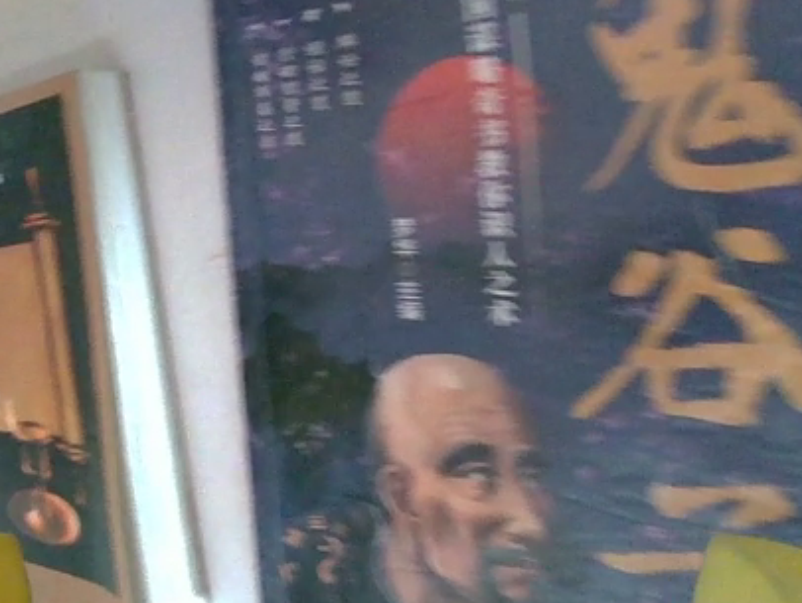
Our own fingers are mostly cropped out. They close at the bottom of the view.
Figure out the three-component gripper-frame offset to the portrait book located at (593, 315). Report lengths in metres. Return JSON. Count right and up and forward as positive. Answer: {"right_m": 0.041, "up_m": 0.007, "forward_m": 0.054}
